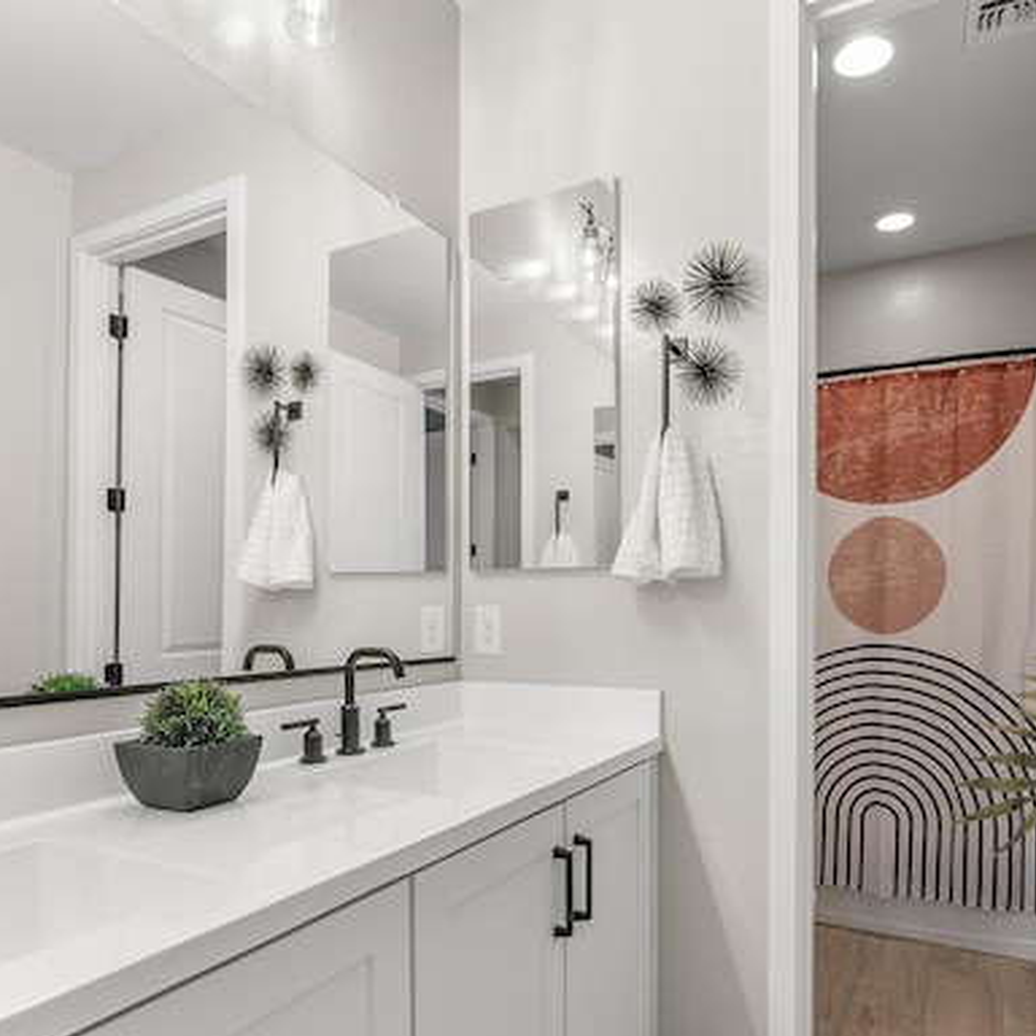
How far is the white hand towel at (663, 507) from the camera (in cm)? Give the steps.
Opposite edges: (669, 427), (668, 582)
True size ≈ 32.1 cm
Apparent size = √((669 − 668)² + (582 − 427)²) = 155 px
Focal length ≈ 850 px
Depth = focal length × true size / apparent size = 850 × 32.1 / 155 = 176.0 cm
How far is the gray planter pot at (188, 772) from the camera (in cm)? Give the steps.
Opposite edges: (114, 760), (261, 751)
True size ≈ 20.6 cm
Apparent size = √((261 − 114)² + (760 − 751)²) = 147 px
Depth = focal length × true size / apparent size = 850 × 20.6 / 147 = 119.1 cm
